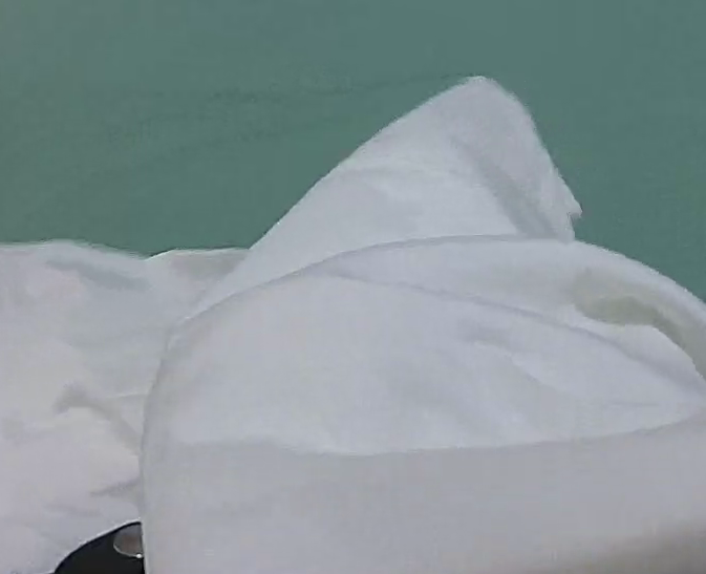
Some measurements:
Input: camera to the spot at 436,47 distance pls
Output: 39.3 cm
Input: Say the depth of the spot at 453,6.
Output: 42.8 cm
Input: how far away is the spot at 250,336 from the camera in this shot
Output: 9.0 cm
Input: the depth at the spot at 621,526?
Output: 5.8 cm
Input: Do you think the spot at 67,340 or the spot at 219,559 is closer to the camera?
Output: The spot at 219,559
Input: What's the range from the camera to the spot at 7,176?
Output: 32.4 cm
